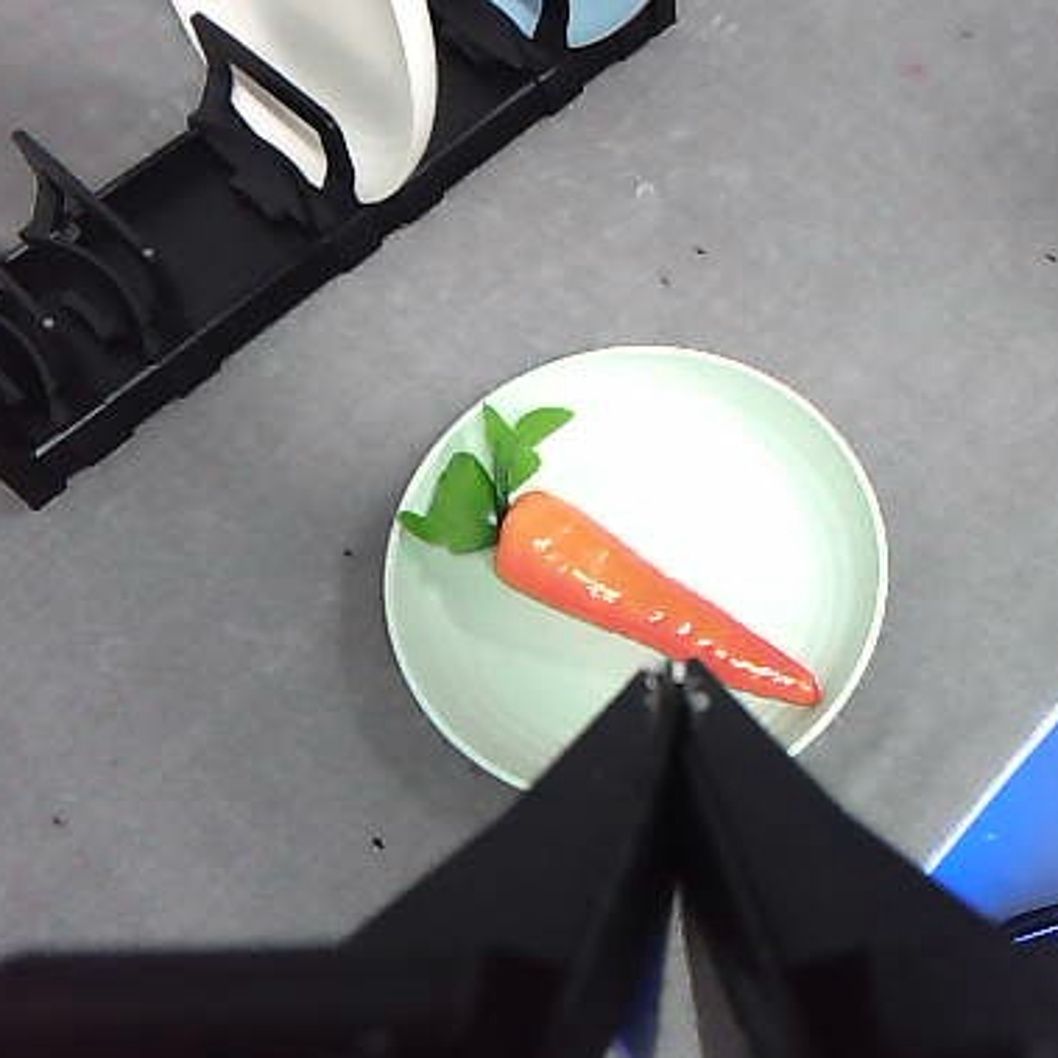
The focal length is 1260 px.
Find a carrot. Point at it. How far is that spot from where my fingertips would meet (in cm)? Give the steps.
Where the fingertips would meet: pixel (673, 701), depth ≈ 13.3 cm
Carrot: pixel (556, 556), depth ≈ 50.1 cm
Forward = object depth − fingertip depth = 50.1 − 13.3 = 36.8 cm
Right of the fingertips ≈ -4.6 cm
Down from the fingertips ≈ 1.7 cm
Distance = √(forward² + right² + down²) = √(36.8² + (-4.6)² + 1.7²) = 37.1 cm
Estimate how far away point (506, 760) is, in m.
0.492
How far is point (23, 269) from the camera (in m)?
0.599
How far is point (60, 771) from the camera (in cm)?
49.9
